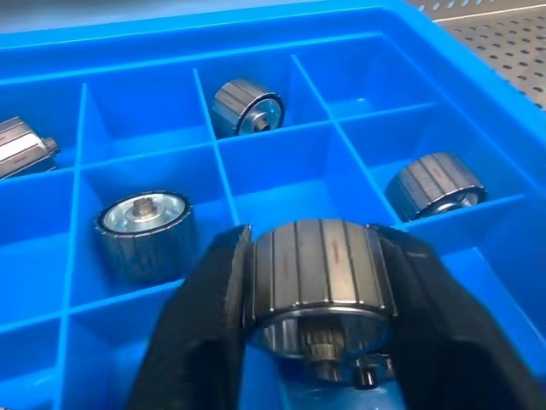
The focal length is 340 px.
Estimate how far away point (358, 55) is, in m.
0.181
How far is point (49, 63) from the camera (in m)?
0.147
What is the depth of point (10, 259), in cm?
13.1
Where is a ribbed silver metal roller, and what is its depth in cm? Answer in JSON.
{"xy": [319, 307], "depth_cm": 7.0}
